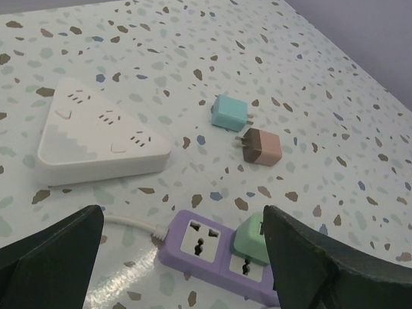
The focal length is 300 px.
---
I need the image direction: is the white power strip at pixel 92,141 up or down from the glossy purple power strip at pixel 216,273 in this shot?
Up.
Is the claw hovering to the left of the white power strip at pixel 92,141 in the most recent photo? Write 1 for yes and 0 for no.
0
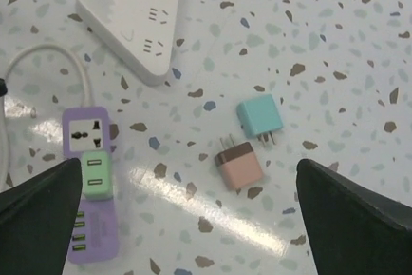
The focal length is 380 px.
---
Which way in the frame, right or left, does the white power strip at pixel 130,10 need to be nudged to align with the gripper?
Right.
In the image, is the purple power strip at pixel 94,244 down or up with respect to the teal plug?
Down.
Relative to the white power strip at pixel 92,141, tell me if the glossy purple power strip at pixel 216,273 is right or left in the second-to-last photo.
Right.
